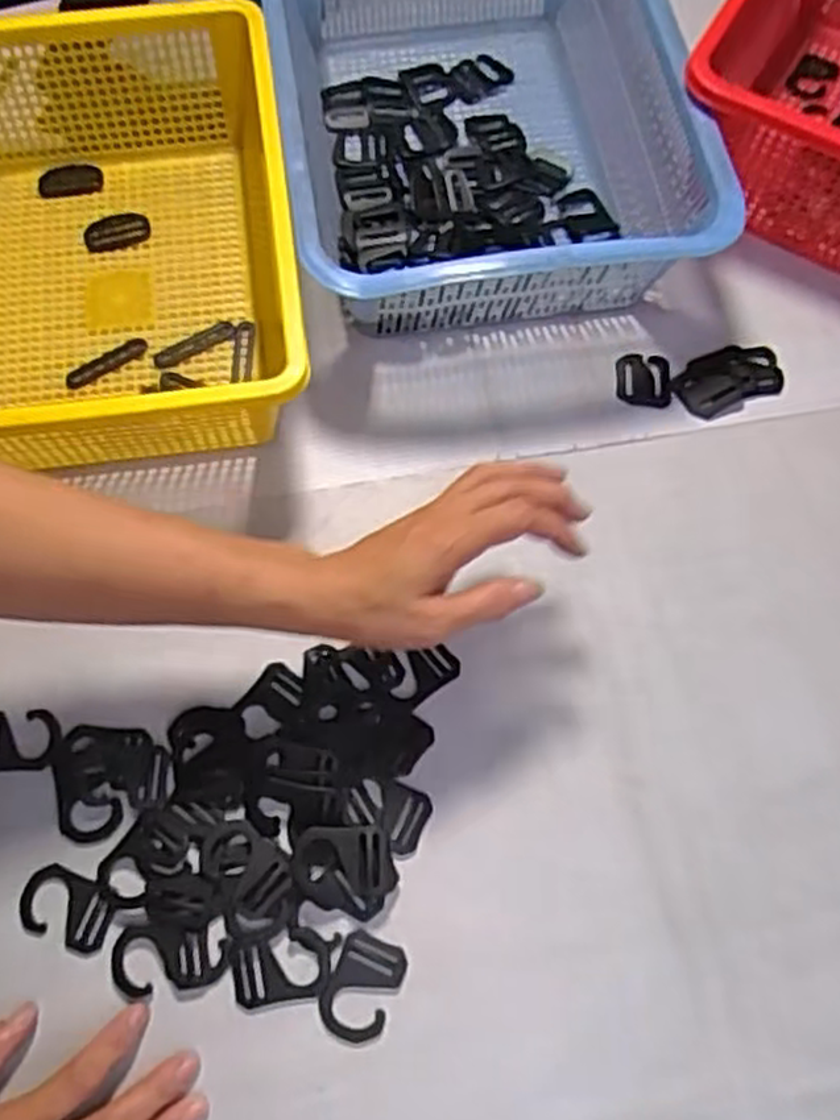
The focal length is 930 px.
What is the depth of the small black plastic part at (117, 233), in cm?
64.8
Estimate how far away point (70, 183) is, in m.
0.663
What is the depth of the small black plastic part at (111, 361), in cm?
61.4
